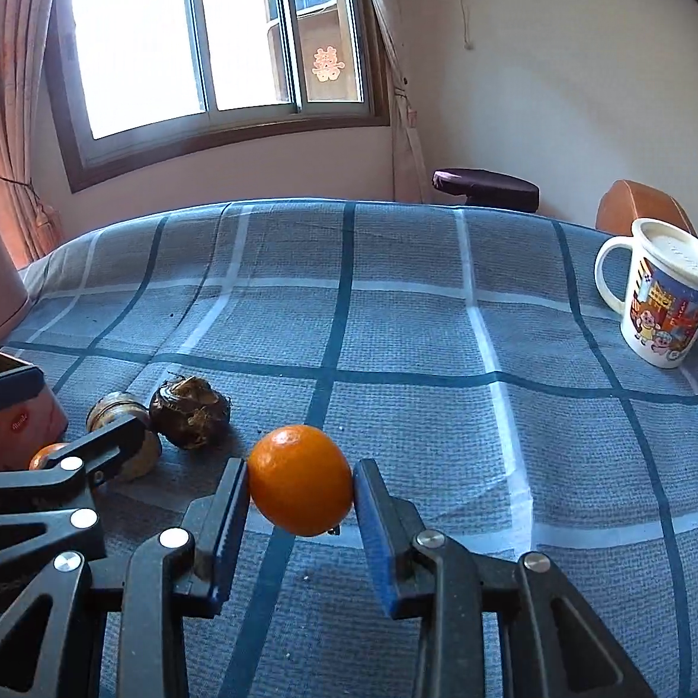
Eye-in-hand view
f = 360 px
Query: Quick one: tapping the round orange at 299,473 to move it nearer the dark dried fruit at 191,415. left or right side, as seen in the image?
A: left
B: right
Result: B
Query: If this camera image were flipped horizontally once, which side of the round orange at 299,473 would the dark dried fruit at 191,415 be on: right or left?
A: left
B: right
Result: B
